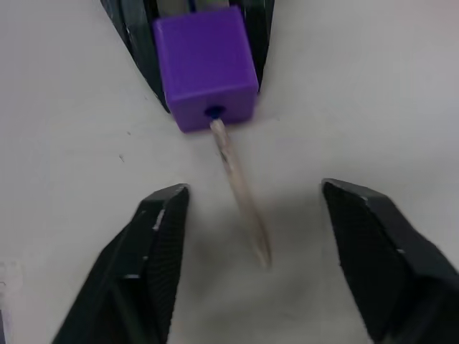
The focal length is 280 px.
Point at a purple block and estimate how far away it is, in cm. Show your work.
Location: (206, 62)
Edge pixels: (161, 78), (252, 60)
Apparent span = √((252 - 161)² + (78 - 60)²) = 93 px
Actual span ≈ 2.9 cm
Depth = focal length · actual span / apparent span = 280 · 2.9 / 93 = 8.7 cm
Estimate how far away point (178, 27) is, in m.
0.09
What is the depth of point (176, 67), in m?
0.09
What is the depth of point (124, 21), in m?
0.09
